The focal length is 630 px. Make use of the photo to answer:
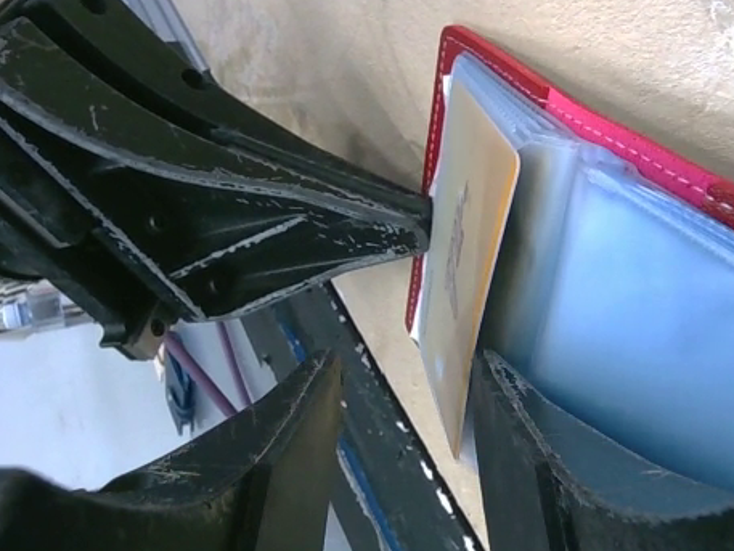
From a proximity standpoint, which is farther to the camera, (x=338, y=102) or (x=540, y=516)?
(x=338, y=102)

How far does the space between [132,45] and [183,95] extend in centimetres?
1.9

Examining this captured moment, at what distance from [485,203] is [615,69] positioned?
3.7 centimetres

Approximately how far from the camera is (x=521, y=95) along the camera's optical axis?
13.9cm

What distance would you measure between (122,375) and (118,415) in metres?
0.195

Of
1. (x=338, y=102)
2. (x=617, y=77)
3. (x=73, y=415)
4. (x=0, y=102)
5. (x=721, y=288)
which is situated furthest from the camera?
(x=73, y=415)

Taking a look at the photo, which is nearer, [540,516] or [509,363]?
[540,516]

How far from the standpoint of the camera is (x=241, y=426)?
96 mm

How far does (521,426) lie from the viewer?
94 millimetres

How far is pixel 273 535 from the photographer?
0.261 ft

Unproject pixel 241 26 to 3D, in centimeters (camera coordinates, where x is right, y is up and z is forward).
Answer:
(-6.5, 12.9, 33.3)

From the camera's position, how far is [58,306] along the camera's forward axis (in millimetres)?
853

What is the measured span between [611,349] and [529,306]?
0.067ft

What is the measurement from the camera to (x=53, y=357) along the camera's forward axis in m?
2.774

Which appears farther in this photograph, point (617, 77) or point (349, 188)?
point (349, 188)

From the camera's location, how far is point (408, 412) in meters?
0.244

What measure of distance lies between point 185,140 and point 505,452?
121 mm

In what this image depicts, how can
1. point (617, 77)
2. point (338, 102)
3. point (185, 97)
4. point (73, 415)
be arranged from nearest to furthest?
point (617, 77) → point (185, 97) → point (338, 102) → point (73, 415)

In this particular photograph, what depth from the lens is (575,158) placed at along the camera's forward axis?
0.114 m

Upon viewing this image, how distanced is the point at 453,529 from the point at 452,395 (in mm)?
83

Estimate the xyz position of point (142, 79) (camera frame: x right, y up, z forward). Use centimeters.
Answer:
(-6.1, 5.3, 17.6)

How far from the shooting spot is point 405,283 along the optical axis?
22.6 cm

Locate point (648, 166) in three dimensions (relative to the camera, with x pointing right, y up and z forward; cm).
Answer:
(5.0, 1.9, 10.9)
